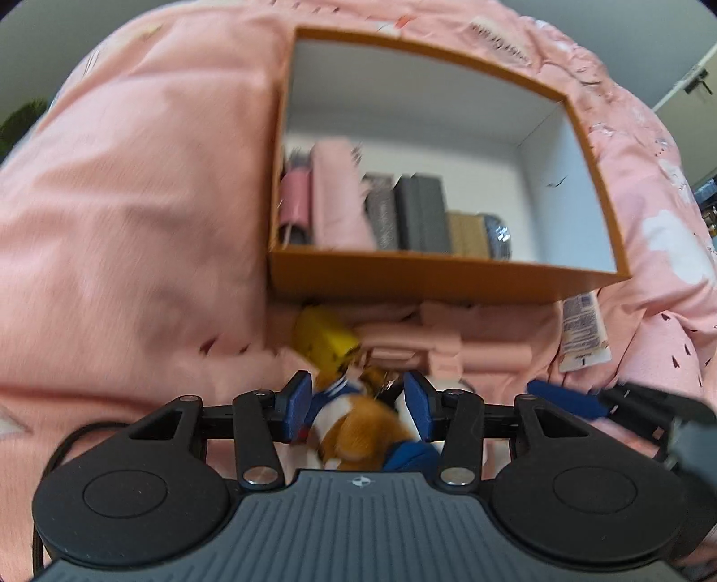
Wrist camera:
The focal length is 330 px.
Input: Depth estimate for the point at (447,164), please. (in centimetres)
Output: 34.4 cm
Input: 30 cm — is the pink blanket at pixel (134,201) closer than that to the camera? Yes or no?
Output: yes
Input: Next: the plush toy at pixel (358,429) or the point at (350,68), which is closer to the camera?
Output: the plush toy at pixel (358,429)
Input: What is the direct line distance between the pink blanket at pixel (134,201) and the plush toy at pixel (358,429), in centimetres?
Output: 14.7 cm
